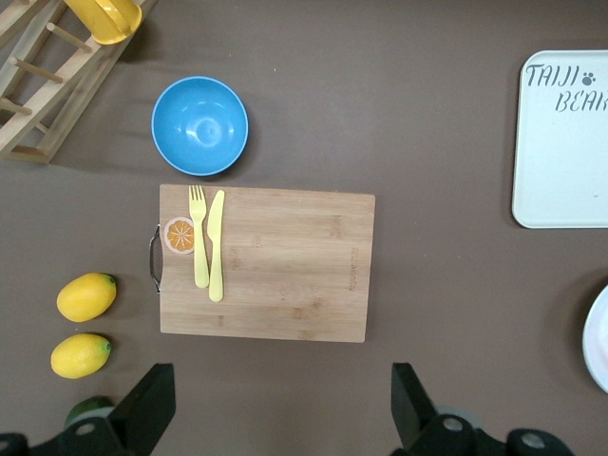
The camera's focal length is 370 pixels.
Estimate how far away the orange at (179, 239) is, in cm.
57.6
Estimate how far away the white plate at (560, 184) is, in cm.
56.2
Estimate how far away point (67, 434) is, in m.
0.102
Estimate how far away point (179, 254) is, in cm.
56.9
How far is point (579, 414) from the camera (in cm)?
62.5
